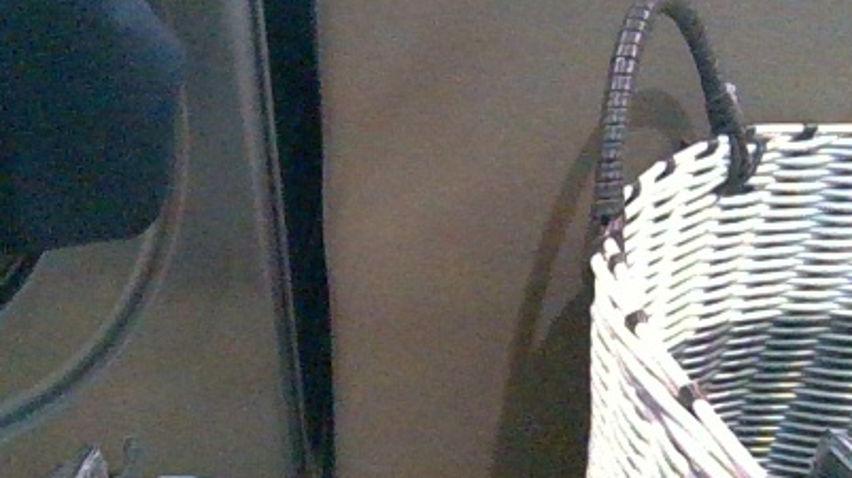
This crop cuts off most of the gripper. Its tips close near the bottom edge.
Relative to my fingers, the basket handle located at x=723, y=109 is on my right.
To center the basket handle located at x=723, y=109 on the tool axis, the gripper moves 6.4 in to the right and 2.7 in down.
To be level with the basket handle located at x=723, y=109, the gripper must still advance 12.6 in.
